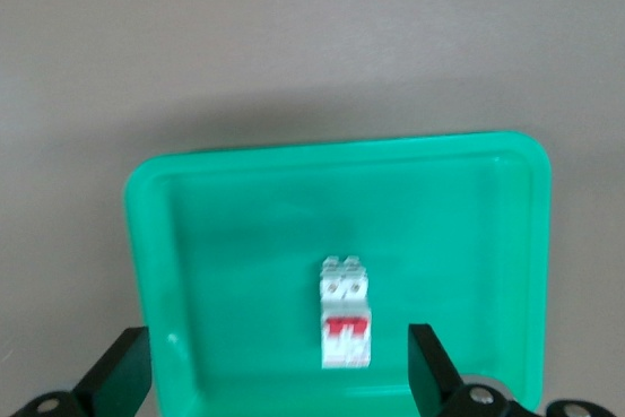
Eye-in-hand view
Checking alignment with the green tray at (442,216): does the arm go left or right?
a: left
b: right
b
Would a 0.5 m advance of the TCP along its approach vector fall short of the green tray?
a: No
b: Yes
a
